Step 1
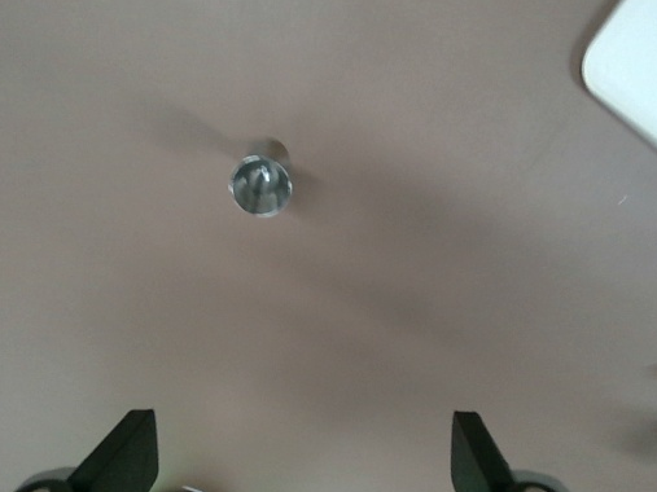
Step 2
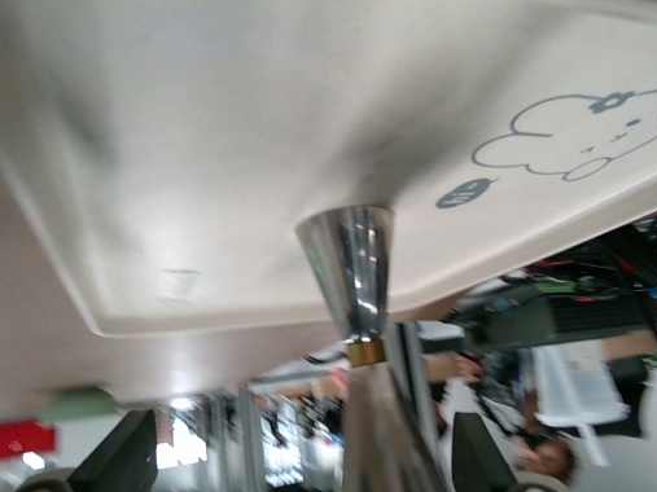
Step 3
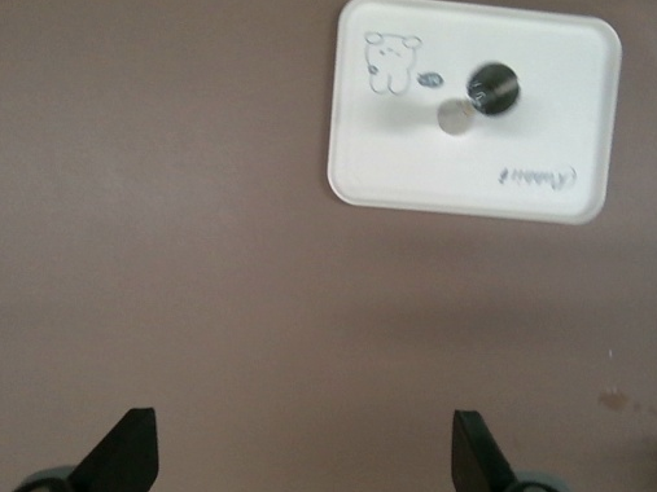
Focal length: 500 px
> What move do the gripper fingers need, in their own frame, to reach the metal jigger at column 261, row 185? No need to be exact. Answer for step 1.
left by 2 inches, then up by 4 inches, then forward by 10 inches
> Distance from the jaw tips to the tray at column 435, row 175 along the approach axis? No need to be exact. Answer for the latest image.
16 inches
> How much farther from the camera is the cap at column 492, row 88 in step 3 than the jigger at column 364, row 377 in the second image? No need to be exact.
10 inches
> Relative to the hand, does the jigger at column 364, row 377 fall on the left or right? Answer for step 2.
right
